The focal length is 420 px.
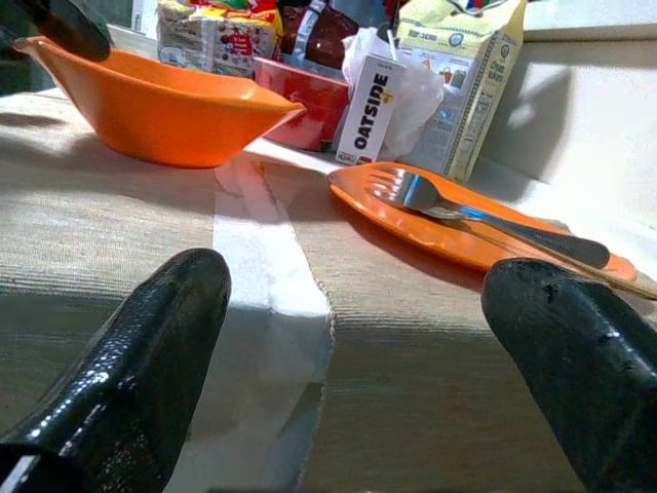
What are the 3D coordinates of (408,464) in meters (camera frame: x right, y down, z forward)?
(0.042, 0.116, 0.215)

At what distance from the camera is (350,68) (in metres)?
0.46

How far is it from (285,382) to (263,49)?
0.46 metres

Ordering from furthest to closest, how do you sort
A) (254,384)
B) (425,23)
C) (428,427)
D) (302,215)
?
1. (425,23)
2. (302,215)
3. (428,427)
4. (254,384)

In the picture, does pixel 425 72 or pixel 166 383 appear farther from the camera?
pixel 425 72

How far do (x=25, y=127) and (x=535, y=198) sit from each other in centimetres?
52.1

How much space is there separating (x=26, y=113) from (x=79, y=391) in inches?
13.87

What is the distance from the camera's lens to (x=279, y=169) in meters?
0.36

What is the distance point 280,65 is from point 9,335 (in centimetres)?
39.5

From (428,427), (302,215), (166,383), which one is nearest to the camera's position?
(166,383)

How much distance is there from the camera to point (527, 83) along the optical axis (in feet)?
1.90

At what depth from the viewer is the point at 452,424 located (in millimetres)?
205

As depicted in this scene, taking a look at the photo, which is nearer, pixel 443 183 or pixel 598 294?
pixel 598 294

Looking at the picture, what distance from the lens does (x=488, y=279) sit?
0.10m

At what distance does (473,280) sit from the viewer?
0.23 meters

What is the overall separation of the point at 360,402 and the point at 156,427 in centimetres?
13.1

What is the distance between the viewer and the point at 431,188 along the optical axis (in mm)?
327

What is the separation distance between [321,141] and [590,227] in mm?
307

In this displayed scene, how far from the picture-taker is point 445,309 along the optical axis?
0.19 m

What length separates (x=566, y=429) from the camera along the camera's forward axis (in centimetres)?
7.4

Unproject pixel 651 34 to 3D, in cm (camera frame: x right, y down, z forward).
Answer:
(32.5, -20.9, 41.6)

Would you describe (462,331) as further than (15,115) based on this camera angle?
No

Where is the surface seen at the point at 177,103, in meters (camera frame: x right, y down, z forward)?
(-0.086, -0.079, 0.235)
